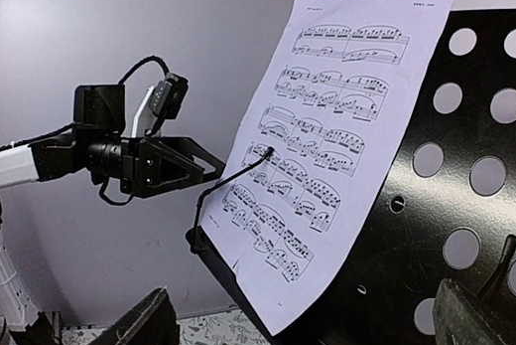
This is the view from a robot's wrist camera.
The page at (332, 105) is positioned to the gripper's right.
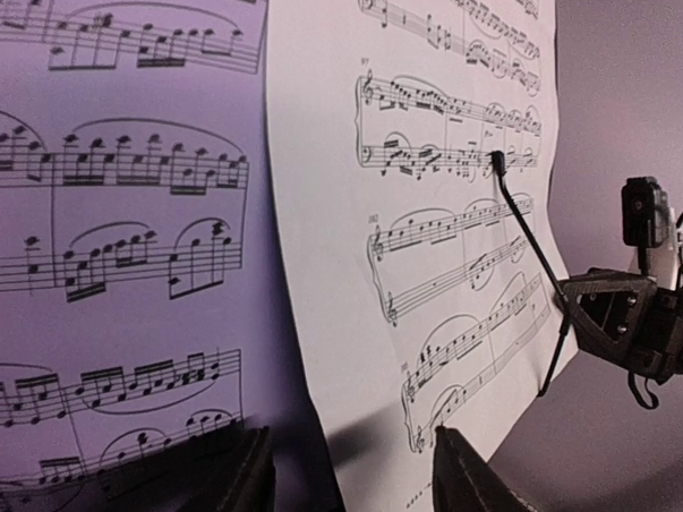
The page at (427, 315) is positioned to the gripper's right.
